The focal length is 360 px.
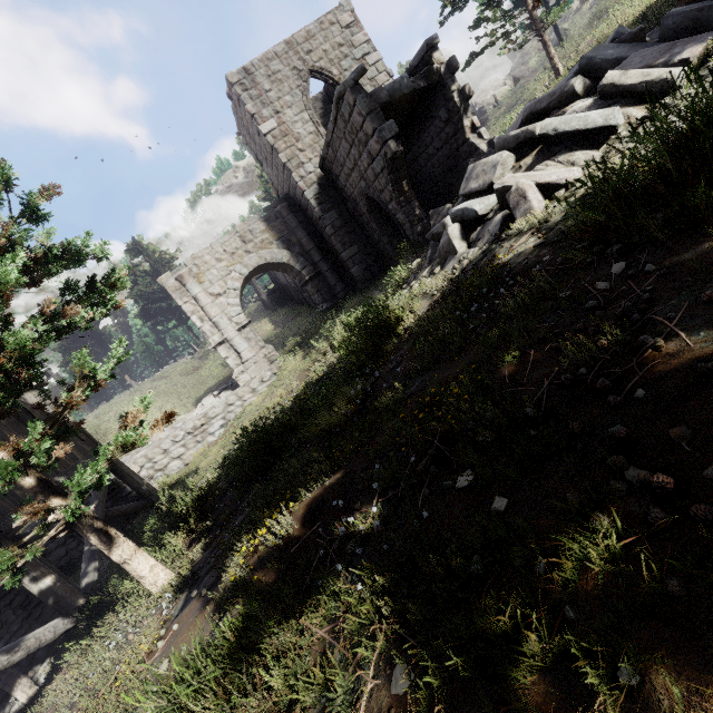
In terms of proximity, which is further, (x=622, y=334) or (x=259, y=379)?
(x=259, y=379)

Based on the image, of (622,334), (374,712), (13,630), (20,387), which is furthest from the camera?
(13,630)

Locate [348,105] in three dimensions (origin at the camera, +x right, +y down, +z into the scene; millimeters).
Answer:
(-232, -6981, 9906)

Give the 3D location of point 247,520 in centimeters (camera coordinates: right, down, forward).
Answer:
(-141, 213, 463)

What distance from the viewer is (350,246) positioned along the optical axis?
50.9 ft

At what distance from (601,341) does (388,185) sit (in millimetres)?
10137

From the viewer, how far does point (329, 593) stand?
236cm

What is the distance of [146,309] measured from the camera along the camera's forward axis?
43188mm

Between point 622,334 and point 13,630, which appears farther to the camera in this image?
point 13,630

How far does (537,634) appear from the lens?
1.37 m

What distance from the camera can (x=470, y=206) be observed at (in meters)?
6.67

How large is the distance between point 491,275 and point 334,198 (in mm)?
12504

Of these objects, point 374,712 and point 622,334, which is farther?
point 622,334

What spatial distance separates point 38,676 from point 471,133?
60.4ft

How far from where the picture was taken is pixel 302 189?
14789 millimetres

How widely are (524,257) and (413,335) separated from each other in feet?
5.99

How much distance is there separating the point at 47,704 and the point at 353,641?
915 cm

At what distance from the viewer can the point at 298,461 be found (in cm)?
517

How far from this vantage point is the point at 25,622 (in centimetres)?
856

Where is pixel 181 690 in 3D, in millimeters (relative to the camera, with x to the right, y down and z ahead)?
(-1025, 1949, 2082)

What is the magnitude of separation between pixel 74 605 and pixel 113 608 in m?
1.00

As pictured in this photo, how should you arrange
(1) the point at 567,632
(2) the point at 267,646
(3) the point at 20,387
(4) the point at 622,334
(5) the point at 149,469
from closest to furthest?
(1) the point at 567,632 → (4) the point at 622,334 → (2) the point at 267,646 → (3) the point at 20,387 → (5) the point at 149,469

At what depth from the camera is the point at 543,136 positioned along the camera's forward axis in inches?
226
